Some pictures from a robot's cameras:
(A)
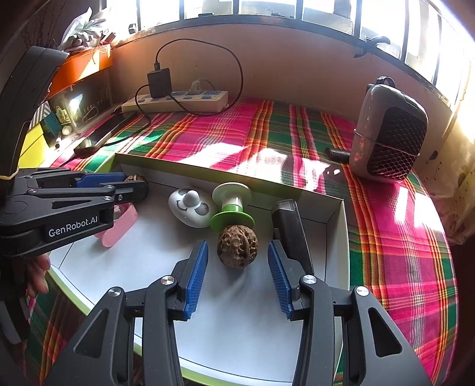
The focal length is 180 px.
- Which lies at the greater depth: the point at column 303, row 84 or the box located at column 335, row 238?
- The point at column 303, row 84
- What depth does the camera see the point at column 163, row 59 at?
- 350 mm
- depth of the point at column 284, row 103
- 382 mm
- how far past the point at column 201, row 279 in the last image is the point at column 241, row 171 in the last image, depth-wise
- 113 mm
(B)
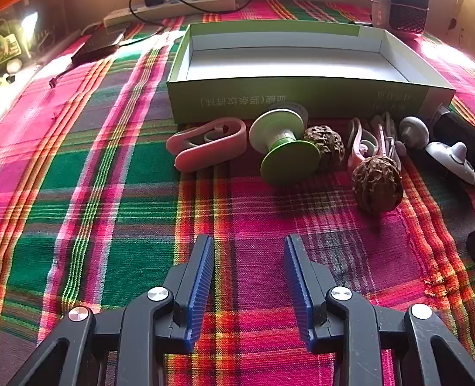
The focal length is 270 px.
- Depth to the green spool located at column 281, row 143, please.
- 141 mm
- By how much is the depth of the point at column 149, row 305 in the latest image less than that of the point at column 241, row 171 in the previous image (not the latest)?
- 133 mm
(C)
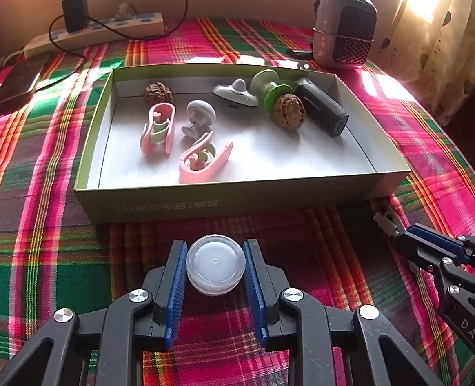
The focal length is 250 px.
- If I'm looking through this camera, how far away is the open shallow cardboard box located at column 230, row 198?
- 143 mm
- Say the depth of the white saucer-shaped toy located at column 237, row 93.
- 211 mm
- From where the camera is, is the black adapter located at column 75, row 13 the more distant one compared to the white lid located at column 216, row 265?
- Yes
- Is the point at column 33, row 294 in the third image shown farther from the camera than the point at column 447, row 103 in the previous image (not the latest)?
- No
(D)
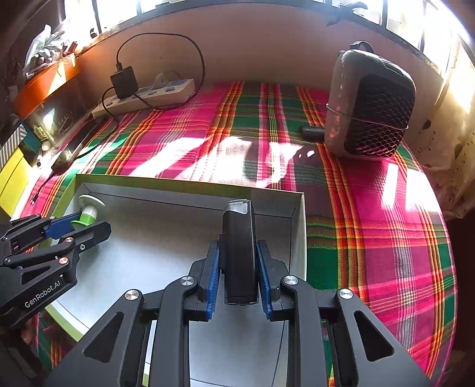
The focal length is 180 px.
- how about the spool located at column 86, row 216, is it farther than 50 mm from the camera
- Yes
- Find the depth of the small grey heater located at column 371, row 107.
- 127 mm
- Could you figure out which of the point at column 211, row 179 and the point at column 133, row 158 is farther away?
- The point at column 133, row 158
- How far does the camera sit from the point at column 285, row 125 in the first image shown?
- 297 mm
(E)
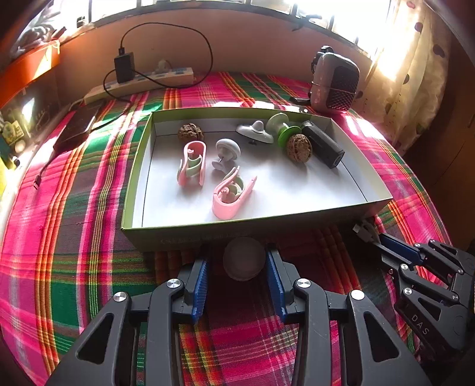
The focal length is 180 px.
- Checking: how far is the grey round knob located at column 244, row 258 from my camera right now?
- 113 mm
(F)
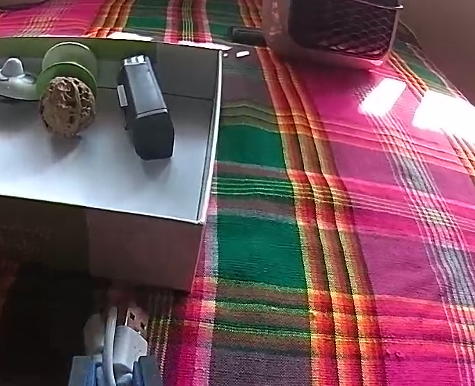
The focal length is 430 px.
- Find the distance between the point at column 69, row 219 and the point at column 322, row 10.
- 262 mm
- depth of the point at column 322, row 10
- 307 mm
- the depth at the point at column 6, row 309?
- 132 mm
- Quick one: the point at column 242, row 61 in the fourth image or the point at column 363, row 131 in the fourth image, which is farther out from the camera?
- The point at column 242, row 61 in the fourth image
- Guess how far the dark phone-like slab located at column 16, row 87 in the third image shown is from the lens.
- 202 mm
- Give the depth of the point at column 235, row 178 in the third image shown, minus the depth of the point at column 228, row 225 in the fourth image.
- 68 mm
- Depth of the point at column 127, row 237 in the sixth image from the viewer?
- 136 mm
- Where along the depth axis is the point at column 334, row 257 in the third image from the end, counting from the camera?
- 130 mm
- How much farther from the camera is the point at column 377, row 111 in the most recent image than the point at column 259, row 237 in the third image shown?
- 145 mm
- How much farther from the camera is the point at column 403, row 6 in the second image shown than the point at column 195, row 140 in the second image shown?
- 119 mm
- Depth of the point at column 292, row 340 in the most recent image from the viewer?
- 147 mm
